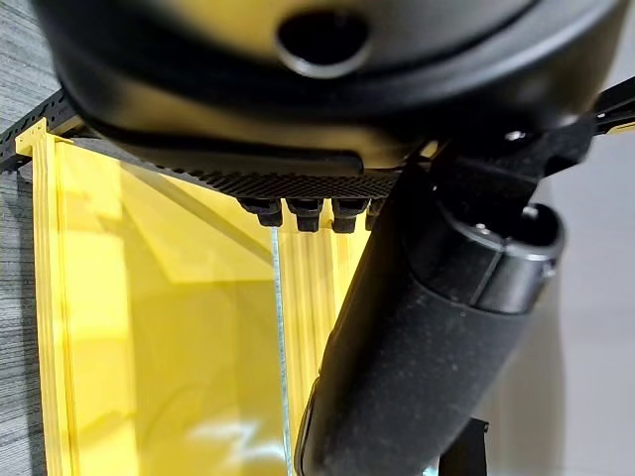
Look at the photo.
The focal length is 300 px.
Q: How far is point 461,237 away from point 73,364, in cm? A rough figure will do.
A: Around 51 centimeters, point to point.
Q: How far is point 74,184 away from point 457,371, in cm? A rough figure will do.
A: Around 53 centimeters, point to point.
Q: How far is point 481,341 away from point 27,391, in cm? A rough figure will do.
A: Around 69 centimeters, point to point.
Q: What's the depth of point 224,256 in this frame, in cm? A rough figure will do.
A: The depth is 65 centimeters.
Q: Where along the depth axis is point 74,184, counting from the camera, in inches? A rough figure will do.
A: It's about 16 inches away.
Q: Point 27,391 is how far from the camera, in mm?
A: Point 27,391 sits about 469 millimeters away.
